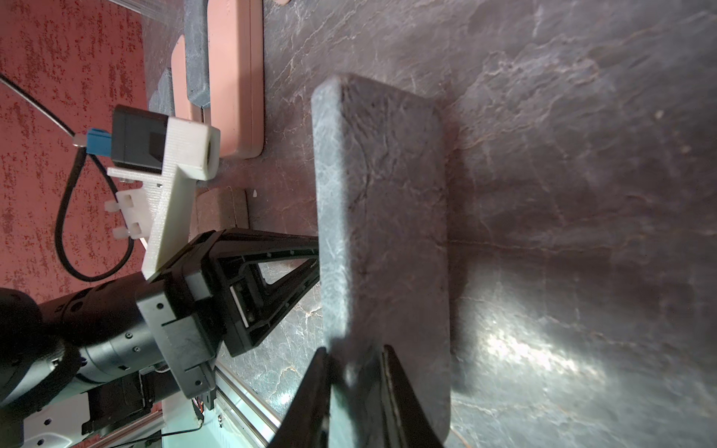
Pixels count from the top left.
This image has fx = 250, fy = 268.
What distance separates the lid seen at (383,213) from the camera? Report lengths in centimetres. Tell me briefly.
Estimated at 10 centimetres.
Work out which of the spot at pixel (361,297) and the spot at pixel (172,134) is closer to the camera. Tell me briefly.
The closer one is the spot at pixel (361,297).
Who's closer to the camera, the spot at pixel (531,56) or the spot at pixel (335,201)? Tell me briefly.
The spot at pixel (335,201).
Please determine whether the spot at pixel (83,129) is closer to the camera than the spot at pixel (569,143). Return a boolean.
false
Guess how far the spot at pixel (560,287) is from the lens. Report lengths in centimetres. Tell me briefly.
Close to 11 centimetres.
